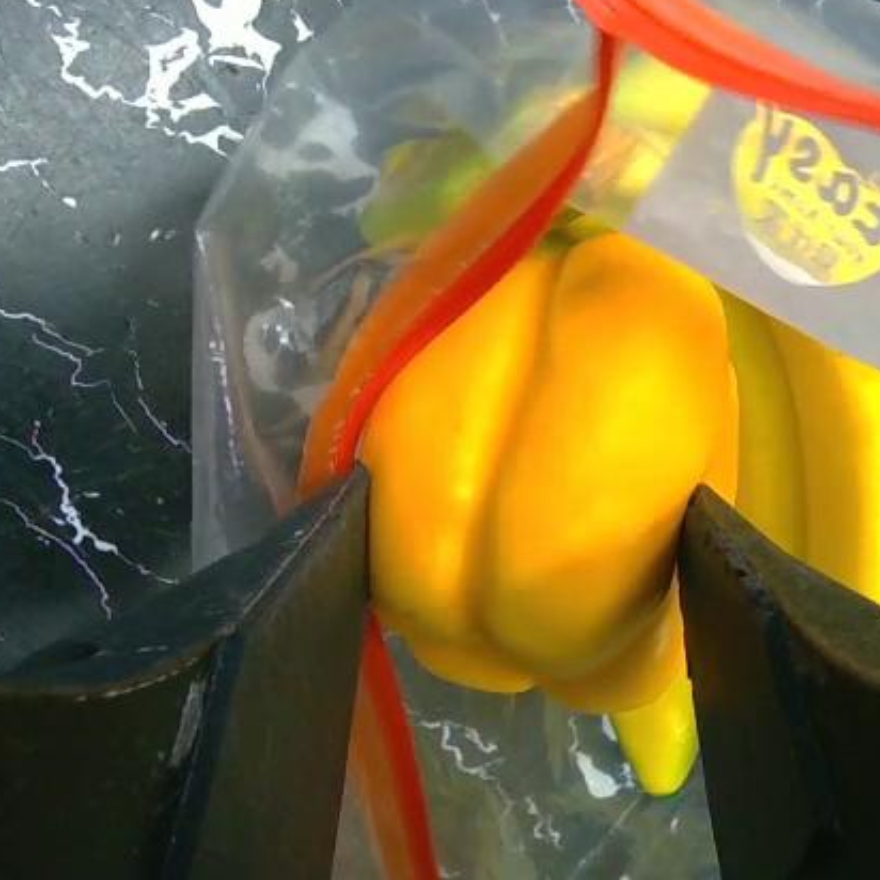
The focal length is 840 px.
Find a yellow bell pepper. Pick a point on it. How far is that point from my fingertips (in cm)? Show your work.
Where the fingertips would meet: at (525, 496), depth: about 14.9 cm
Yellow bell pepper: at (543, 443), depth: about 13.0 cm
Ahead = object depth - fingertip depth = 13.0 - 14.9 = -1.9 cm
Right of the fingertips: about 0.3 cm
Down from the fingertips: about -1.1 cm
Distance = sqrt(ahead^2 + right^2 + down^2) = sqrt((-1.9)^2 + 0.3^2 + (-1.1)^2) = 2.2 cm
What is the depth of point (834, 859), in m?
0.07
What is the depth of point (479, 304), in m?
0.14
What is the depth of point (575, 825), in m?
0.28
